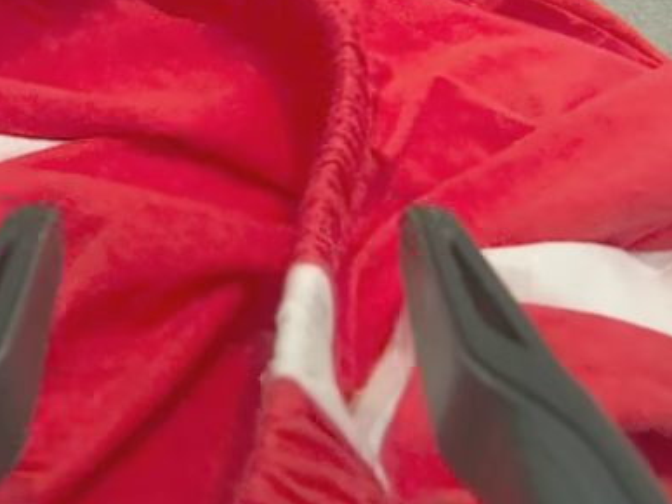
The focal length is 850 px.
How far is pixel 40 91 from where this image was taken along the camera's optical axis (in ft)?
0.53

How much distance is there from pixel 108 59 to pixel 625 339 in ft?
0.36

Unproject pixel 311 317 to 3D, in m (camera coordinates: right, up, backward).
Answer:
(-0.003, -0.008, -0.116)

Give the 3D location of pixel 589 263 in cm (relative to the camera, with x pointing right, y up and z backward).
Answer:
(4.6, -0.2, -16.5)

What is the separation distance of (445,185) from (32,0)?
0.303 feet

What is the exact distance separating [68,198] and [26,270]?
0.06 meters

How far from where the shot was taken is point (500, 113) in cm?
18.6

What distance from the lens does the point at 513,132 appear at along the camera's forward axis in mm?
184

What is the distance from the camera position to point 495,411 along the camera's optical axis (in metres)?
0.08

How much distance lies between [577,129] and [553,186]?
0.02 metres

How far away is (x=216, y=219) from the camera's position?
151mm

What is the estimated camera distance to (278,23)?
167 millimetres

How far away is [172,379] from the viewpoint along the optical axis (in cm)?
14.5

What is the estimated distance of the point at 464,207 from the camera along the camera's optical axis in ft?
0.54

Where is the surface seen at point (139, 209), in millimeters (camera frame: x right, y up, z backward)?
(-34, 8, -147)

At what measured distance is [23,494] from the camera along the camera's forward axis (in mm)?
130
